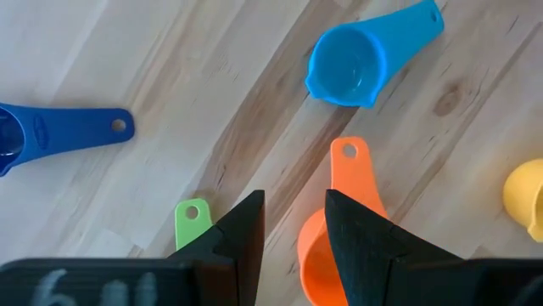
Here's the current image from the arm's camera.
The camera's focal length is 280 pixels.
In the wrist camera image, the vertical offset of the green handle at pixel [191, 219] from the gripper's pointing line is 7 centimeters down.
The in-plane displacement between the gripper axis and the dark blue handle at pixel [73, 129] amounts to 17 centimeters to the left and 0 centimeters up.
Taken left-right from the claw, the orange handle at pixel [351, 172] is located 5 centimeters to the right.
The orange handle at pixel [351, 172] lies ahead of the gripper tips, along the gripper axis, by 9 centimeters.
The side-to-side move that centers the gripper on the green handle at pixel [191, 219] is 8 centimeters to the left.
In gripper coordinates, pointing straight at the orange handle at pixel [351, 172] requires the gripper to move down.
